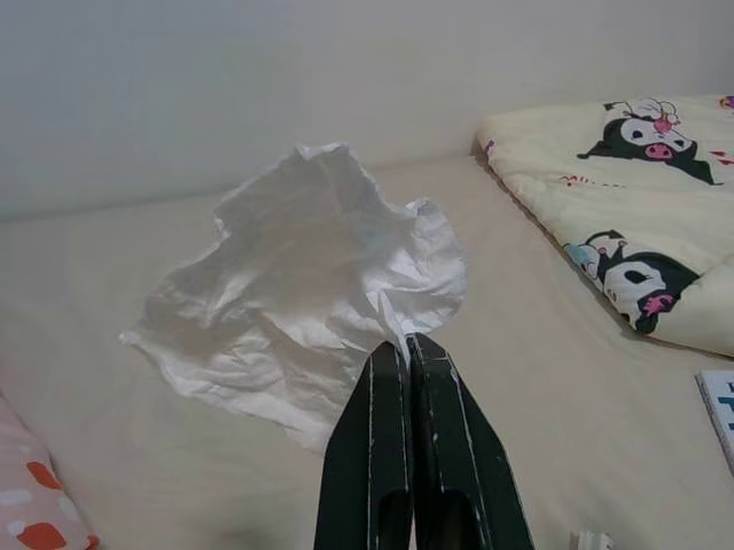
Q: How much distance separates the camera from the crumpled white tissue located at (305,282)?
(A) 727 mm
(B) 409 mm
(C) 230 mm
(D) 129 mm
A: D
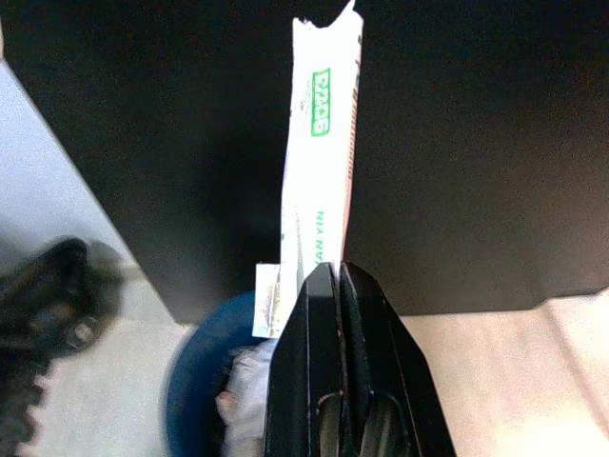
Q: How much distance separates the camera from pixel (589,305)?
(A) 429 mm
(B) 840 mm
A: B
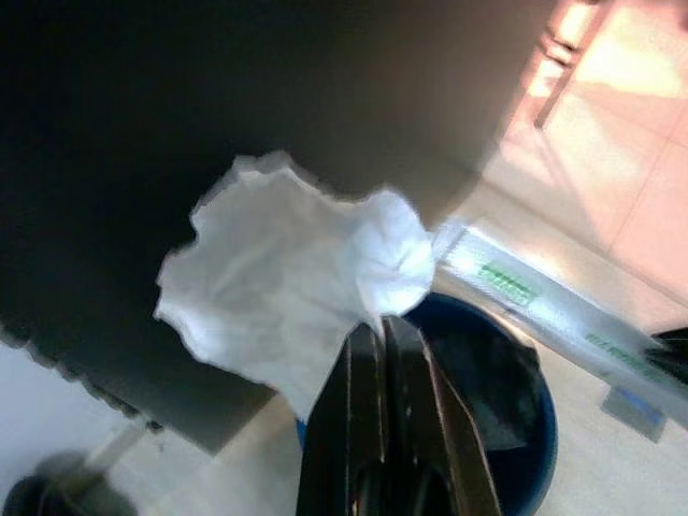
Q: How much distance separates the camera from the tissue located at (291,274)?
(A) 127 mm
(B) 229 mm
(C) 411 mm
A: A
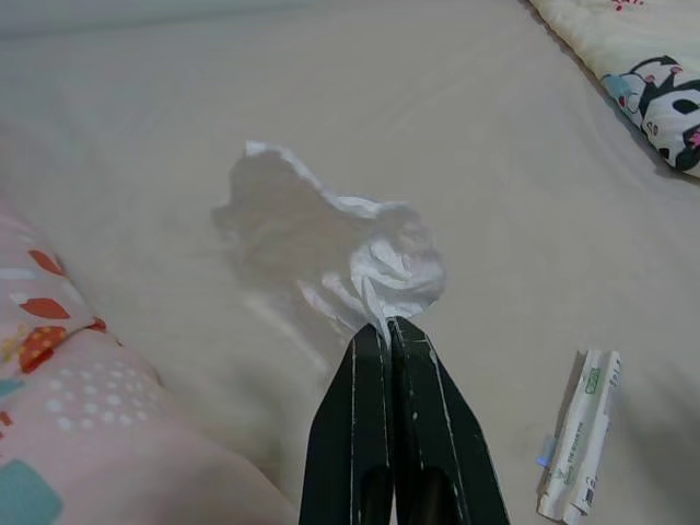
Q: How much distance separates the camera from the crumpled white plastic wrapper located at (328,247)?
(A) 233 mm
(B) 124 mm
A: B
